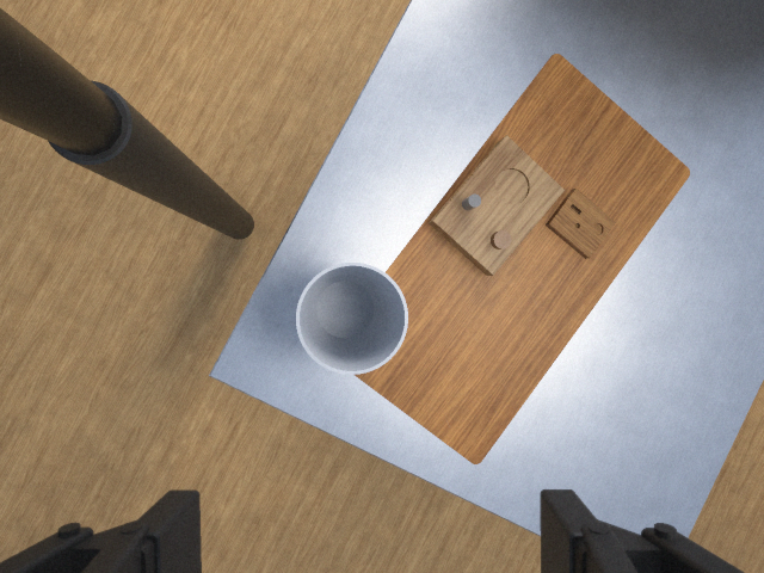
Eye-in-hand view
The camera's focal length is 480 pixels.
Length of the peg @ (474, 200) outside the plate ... 26 millimetres
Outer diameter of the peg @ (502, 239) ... 21 millimetres
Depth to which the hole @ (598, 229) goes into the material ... 4 millimetres
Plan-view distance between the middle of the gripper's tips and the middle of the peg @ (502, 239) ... 226 millimetres
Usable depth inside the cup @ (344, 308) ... 136 millimetres
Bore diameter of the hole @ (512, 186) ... 42 millimetres
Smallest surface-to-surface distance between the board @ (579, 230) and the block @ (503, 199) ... 13 millimetres
